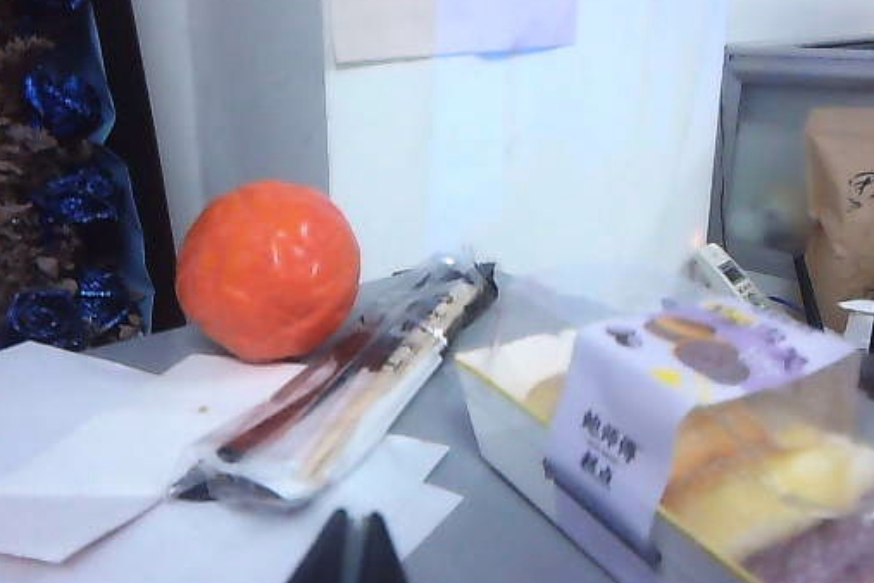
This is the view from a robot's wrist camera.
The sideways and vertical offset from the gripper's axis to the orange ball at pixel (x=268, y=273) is 2.3 in to the left and 3.6 in down.
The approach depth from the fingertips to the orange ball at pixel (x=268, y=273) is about 7.5 in.
